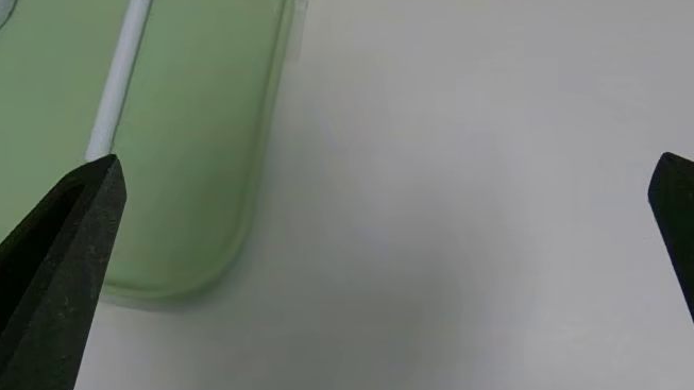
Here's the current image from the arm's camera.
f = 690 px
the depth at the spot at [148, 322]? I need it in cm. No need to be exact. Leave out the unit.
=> 27
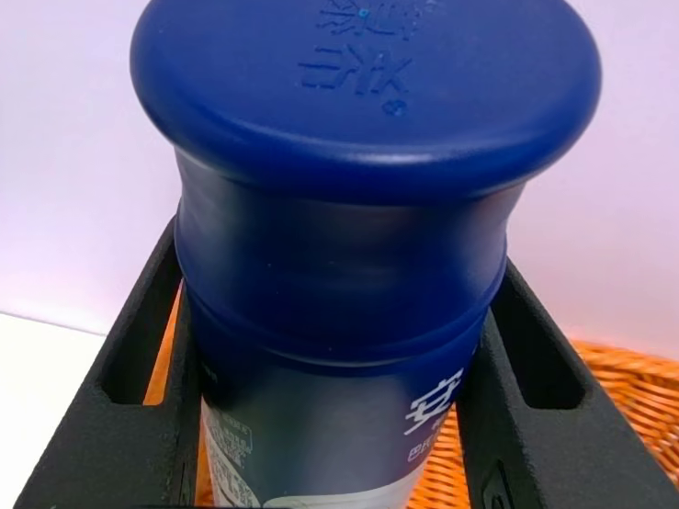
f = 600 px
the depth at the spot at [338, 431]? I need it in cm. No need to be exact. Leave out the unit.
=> 8
